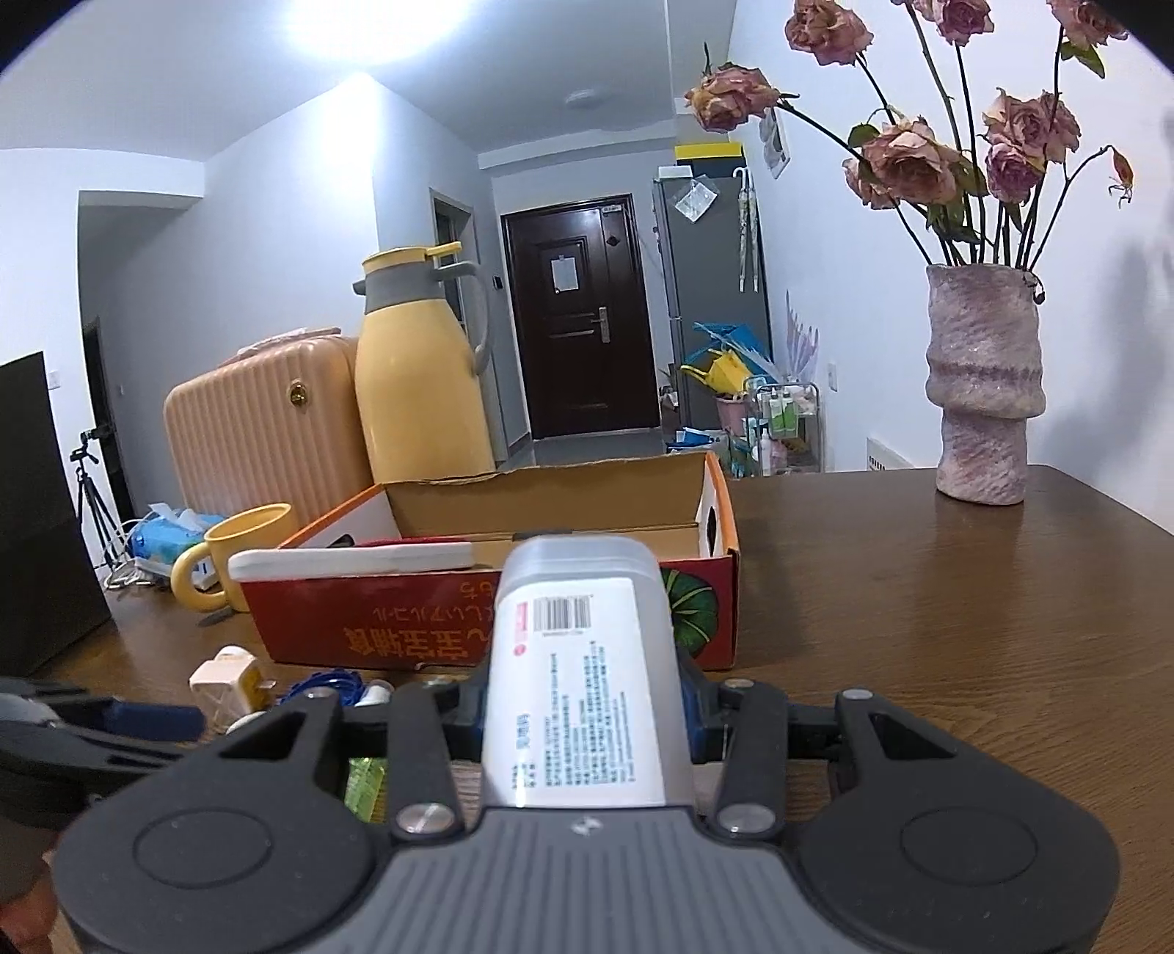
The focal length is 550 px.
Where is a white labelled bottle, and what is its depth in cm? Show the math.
Position in the image: (584, 676)
Edge pixels: (489, 671), (679, 671)
Span in the image = 679 - 489 = 190 px
Physical span ≈ 3.5 cm
Depth = focal length * physical span / span in the image = 550 * 3.5 / 190 = 10.1 cm
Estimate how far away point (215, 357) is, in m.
2.784
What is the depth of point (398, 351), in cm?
51.9
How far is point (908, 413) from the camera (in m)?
1.116
